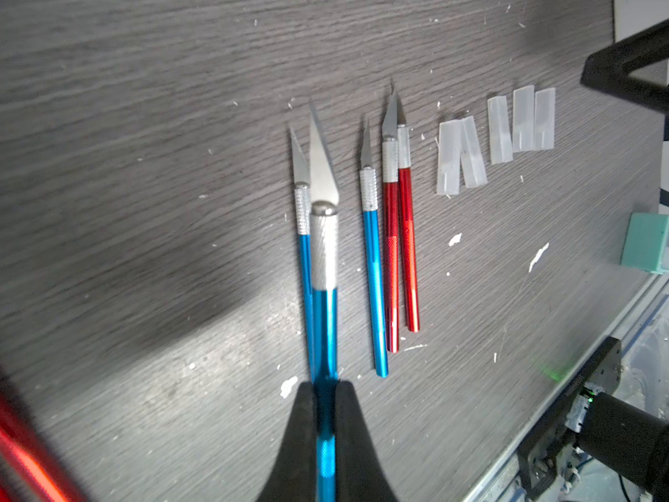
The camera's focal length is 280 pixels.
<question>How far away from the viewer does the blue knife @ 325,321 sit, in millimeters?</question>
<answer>80 mm from the camera.</answer>
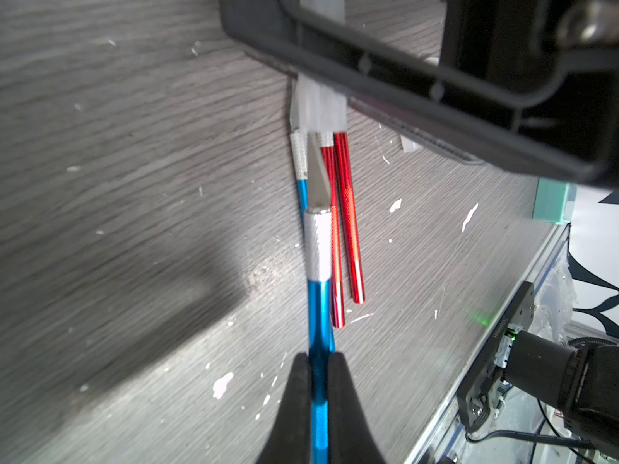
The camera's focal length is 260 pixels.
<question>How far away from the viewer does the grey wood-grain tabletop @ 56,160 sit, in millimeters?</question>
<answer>76 mm from the camera.</answer>
